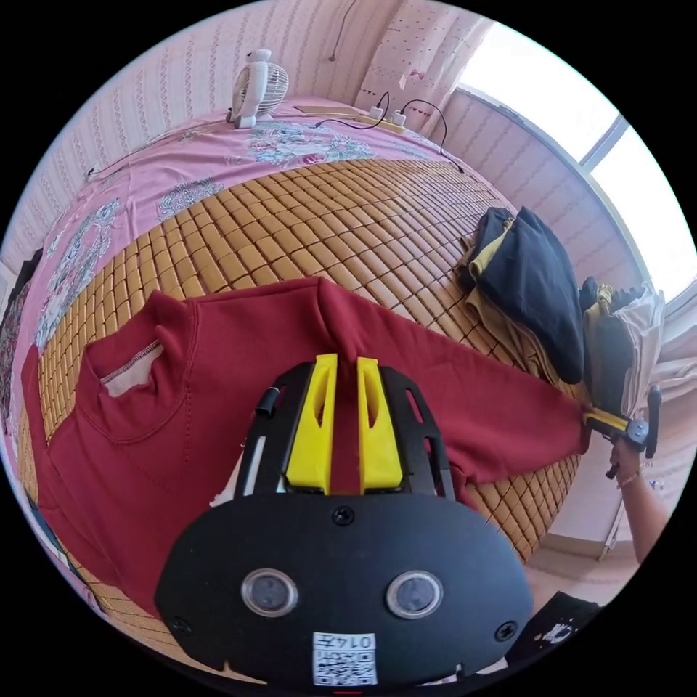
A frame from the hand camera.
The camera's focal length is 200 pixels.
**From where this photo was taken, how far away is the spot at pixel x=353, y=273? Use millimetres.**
202 millimetres from the camera.

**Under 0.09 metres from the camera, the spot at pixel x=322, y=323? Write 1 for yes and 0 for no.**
0

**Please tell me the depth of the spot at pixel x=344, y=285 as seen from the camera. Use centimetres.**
Around 19.5 centimetres.

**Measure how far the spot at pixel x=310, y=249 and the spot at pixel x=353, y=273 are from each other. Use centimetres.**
They're about 5.5 centimetres apart.

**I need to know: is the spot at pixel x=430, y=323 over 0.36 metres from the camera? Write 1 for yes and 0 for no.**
0

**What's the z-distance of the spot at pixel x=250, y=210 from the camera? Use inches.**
It's roughly 7.9 inches from the lens.

